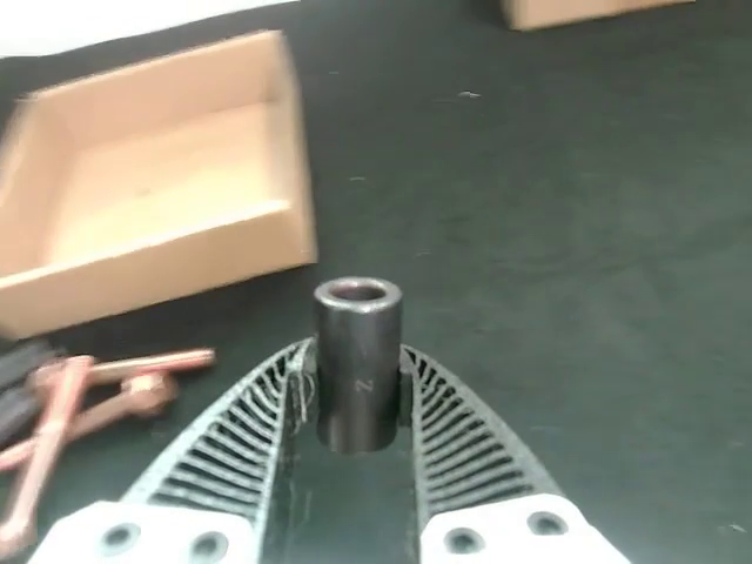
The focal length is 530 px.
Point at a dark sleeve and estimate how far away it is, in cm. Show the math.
Pixel: (360, 340)
Opposite edges: (357, 277), (357, 452)
Size in the image = 452 - 277 = 175 px
True size ~ 4.0 cm
Depth = focal length * true size / size in the image = 530 * 4.0 / 175 = 12.1 cm
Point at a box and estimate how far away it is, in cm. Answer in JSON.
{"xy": [152, 199], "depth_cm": 33.3}
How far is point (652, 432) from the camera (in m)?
0.190
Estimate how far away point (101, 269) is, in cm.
25.2
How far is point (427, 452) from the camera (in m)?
0.096
